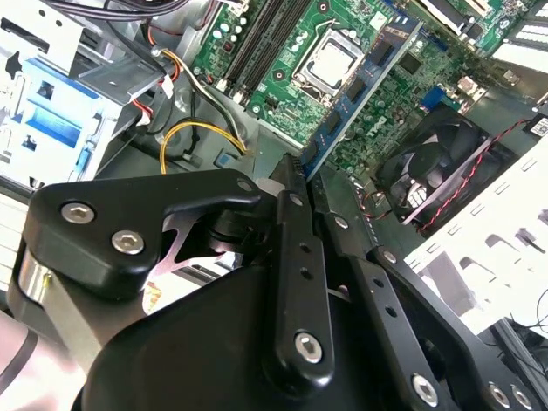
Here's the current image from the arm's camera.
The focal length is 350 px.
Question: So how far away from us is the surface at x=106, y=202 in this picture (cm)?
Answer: Its depth is about 8.1 centimeters.

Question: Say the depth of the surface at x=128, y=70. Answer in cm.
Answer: Roughly 27.2 centimeters.

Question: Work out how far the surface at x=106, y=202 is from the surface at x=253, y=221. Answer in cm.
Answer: Roughly 4.8 centimeters in a straight line.

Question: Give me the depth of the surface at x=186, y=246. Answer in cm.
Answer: About 11.2 centimeters from the camera.

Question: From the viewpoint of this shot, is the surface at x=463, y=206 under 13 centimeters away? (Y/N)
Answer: N

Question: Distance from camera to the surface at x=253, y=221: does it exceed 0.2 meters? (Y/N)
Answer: N

